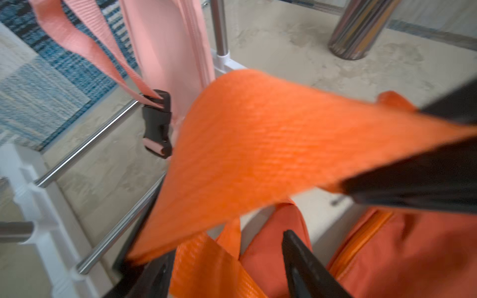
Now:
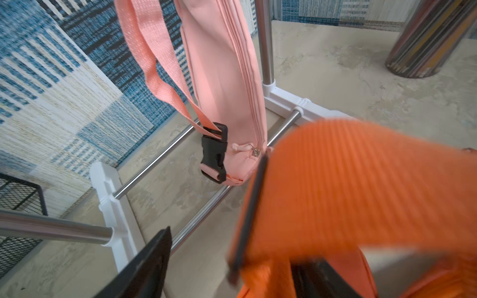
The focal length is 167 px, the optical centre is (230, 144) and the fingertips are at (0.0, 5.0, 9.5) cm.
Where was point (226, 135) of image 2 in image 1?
[169, 103]
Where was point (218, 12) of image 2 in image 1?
out of view
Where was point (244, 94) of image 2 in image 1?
[191, 61]
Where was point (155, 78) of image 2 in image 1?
[61, 21]
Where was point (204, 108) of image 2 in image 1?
[149, 76]
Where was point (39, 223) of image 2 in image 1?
out of view
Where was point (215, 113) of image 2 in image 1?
[162, 83]
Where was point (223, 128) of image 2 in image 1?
[165, 95]
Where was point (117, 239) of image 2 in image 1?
[43, 233]
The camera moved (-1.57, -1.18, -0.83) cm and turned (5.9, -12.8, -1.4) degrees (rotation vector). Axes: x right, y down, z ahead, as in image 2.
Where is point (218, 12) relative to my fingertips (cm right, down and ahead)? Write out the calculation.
Match in image 1: out of view, so can't triangulate
Depth ~ 20.8 cm
Right of the camera ~ -1.5 cm
Down from the camera ~ -15.5 cm
Offset = (right, down, depth) - fingertips = (-1.5, -15.5, 20.8) - (0.0, 5.0, 9.5) = (-1.5, -20.5, 11.3) cm
If I closed now, would that point be between the fingertips? no
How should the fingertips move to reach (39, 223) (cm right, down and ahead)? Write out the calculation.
Match in image 1: out of view, so can't triangulate
Depth ~ 18.4 cm
Right of the camera ~ -21.2 cm
Down from the camera ~ 8.2 cm
Offset = (right, down, depth) - fingertips = (-21.2, 8.2, 18.4) - (0.0, 5.0, 9.5) = (-21.2, 3.2, 8.9) cm
If I closed now, would that point be between the fingertips? no
